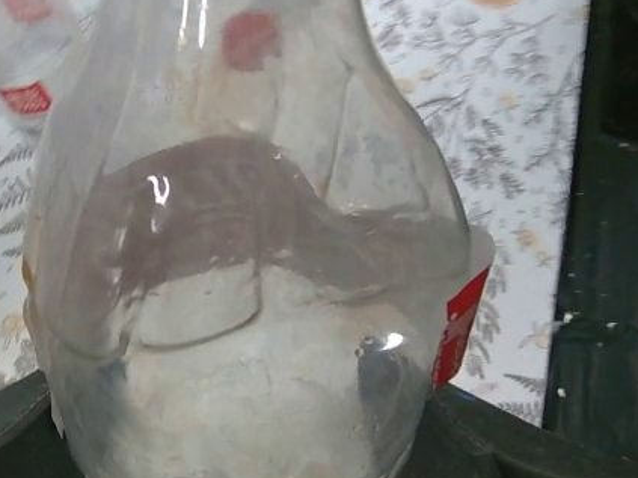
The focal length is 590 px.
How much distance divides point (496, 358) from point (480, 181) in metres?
0.11

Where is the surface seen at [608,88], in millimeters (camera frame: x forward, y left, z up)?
(420, -190, 99)

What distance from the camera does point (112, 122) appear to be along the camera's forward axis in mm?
384

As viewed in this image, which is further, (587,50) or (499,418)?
(587,50)

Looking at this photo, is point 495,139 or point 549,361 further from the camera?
point 495,139

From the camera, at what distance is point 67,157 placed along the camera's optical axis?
14.71 inches

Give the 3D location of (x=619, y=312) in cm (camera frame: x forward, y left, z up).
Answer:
(36.9, -17.6, -4.4)

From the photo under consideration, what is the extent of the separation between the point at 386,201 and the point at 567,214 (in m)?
0.11

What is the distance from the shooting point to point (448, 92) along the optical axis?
418 mm

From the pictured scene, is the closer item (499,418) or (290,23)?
(499,418)

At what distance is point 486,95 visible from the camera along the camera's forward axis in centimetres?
41.8

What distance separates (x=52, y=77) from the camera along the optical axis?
0.985 feet

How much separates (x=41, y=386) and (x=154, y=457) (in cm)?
3.0

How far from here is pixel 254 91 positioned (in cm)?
40.5

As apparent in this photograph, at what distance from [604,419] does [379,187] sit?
0.19m

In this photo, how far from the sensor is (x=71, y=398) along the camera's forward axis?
10.1 cm

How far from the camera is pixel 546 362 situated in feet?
1.16

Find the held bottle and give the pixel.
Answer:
[245, 362]
